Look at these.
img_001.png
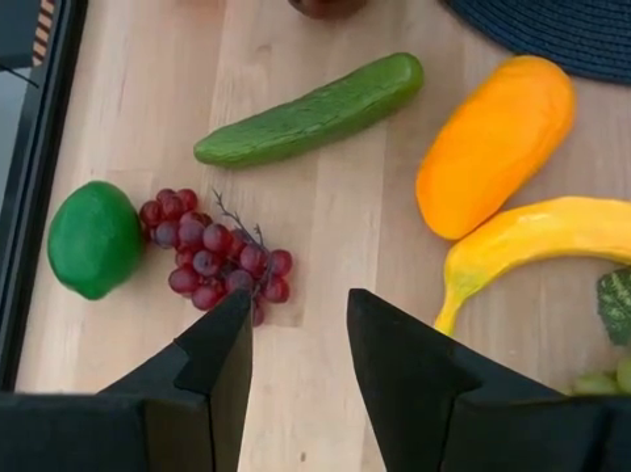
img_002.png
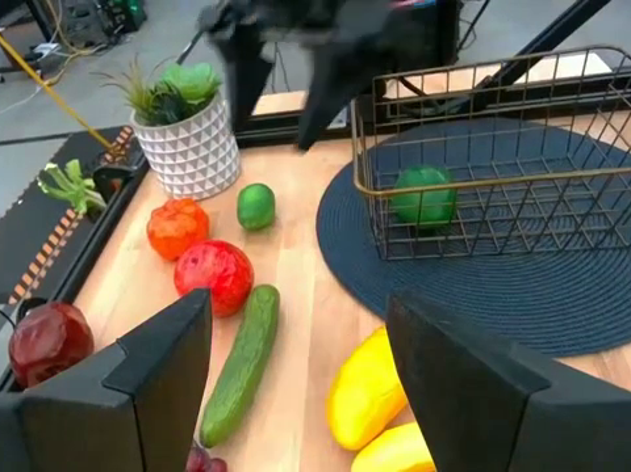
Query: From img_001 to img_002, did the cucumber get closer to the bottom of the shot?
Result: yes
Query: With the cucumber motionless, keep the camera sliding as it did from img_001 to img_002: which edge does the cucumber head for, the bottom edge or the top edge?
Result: the bottom edge
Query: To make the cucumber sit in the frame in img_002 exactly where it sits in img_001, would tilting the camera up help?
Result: no
